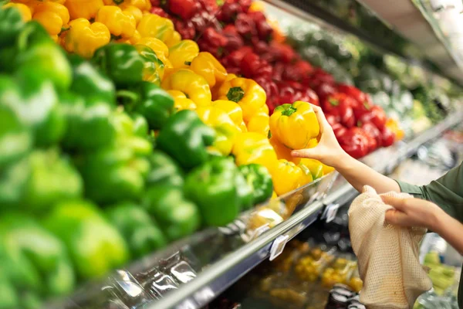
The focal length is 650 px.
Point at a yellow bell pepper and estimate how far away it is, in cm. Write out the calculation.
Position in the image: (189, 86)
Edges: (167, 76), (210, 96)
Size in pixels = √((210 - 167)² + (96 - 76)²) = 47 px
Real size ≈ 8.3 cm
Distance from the camera = focal length · real size / size in pixels = 650 · 8.3 / 47 = 114.8 cm
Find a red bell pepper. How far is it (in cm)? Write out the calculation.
Position in the image: (354, 142)
Edges: (346, 131), (364, 154)
Size in pixels = √((364 - 346)² + (154 - 131)²) = 29 px
Real size ≈ 6.8 cm
Distance from the camera = focal length · real size / size in pixels = 650 · 6.8 / 29 = 152.4 cm
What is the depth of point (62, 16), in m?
1.077
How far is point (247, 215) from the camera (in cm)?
87.3
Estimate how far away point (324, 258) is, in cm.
152.8
